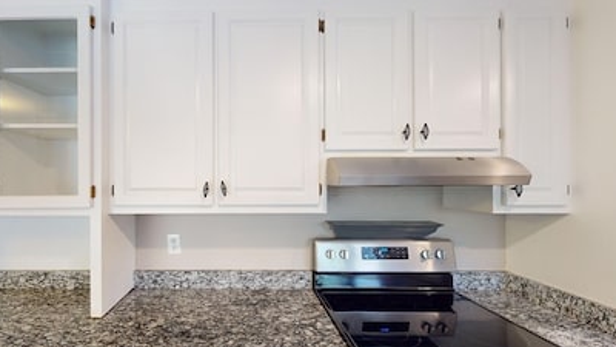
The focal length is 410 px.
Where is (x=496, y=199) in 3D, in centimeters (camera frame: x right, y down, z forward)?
(78, 11, 192)

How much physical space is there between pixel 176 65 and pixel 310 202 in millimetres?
817

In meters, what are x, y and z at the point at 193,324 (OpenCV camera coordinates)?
(-0.45, 0.58, 1.54)

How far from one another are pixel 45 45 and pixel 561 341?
2.23 meters

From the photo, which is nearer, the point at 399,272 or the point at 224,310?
the point at 224,310

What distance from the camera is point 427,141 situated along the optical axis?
1844mm

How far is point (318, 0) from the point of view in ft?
5.90

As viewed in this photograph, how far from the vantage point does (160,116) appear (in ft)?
5.54

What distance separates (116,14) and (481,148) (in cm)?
164

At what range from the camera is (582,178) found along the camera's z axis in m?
1.85

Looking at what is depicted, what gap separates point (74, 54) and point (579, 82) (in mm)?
2056

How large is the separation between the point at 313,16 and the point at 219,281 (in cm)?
133

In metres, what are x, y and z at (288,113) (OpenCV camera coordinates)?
(-0.09, -0.26, 1.78)

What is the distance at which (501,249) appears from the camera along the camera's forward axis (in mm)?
2293

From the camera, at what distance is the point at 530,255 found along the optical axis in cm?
212

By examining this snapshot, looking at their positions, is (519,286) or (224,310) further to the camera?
(519,286)

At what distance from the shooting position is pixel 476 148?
1.87 meters

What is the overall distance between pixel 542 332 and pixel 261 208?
3.71 feet

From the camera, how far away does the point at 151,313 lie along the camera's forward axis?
5.37ft

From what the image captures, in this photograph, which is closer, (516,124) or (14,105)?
(14,105)

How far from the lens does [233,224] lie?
82.2 inches
